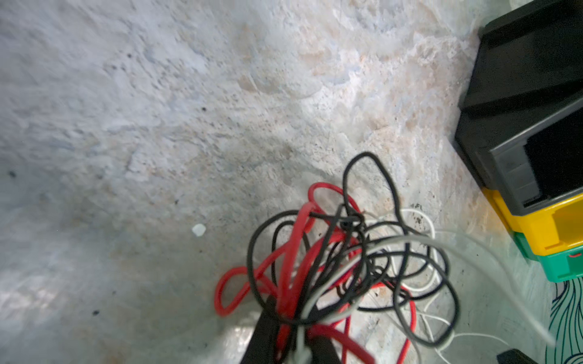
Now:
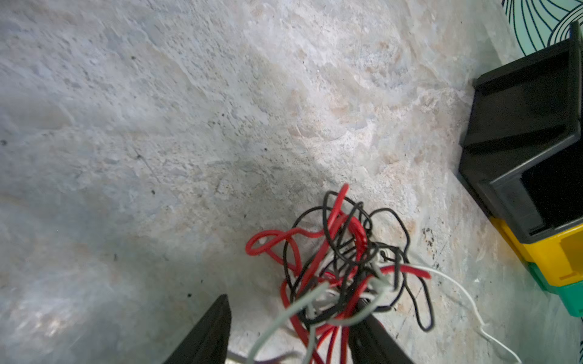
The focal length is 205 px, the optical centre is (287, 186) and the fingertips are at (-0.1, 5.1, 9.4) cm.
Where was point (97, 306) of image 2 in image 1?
out of view
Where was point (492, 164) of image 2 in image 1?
[493, 129]
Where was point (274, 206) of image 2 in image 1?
[220, 187]
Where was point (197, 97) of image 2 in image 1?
[79, 25]
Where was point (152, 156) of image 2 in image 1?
[4, 119]
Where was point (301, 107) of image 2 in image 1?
[256, 50]
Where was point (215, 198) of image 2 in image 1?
[126, 180]
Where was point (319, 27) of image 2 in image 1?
out of view
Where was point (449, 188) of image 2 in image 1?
[443, 157]
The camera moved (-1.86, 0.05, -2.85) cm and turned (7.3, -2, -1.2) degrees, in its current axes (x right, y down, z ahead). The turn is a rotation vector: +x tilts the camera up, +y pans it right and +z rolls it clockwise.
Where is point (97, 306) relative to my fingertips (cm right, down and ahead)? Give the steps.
Match in image 1: out of view, so can't triangulate
Depth by eye ~ 7.9 cm
Right of the camera ~ -7.4 cm
Down from the camera ~ 4.3 cm
Offset = (right, down, depth) - fingertips = (-7.4, 4.3, 7.9) - (-0.1, 5.1, 9.4) = (-7.3, -0.8, -1.5) cm
Between the fingers? no
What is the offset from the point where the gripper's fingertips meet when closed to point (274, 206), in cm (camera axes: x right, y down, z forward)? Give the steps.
Match in image 1: (220, 187)
Lens distortion: small
Corrected for the turn = (220, 187) rotated by (-7.3, 2, 1.2) degrees = (227, 212)
Parallax in x = 227 - 274 = -47 px
Pixels from centre = 227 - 287 = -60 px
Depth = (focal length * move right - pixels from centre * move ahead) / parallax = (205 * (-1.86) - (-60) * (-2.85)) / (-47) = (-381.3 - 171) / (-47) = -552.3 / (-47) = 11.8 cm
Right of the camera ~ -0.8 cm
Down from the camera ~ 1.0 cm
Offset = (right, down, depth) - fingertips = (-0.8, 1.0, 11.8) - (-0.1, 5.1, 9.4) = (-0.7, -4.1, 2.4) cm
Between the fingers? no
